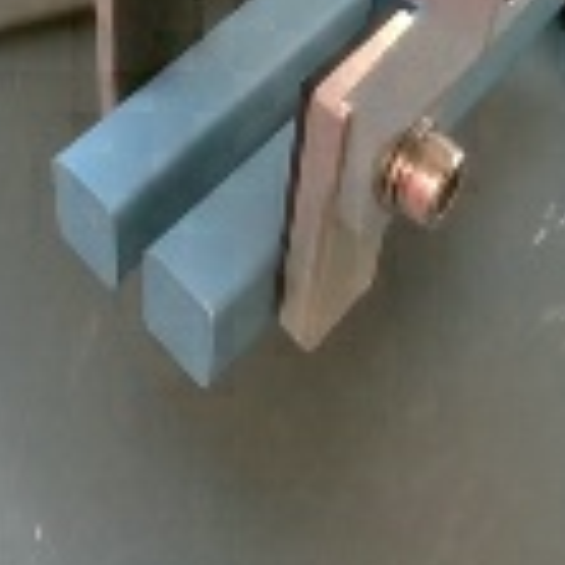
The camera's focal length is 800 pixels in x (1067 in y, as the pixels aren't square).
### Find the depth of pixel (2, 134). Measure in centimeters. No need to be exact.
23 cm.

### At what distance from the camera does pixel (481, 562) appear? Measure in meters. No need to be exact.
0.18 m.

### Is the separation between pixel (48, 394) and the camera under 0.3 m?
Yep.

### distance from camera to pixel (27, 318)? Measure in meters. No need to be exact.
0.20 m.

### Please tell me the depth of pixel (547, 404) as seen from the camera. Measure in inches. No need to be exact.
8 in.

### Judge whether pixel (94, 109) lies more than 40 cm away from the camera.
Nope.

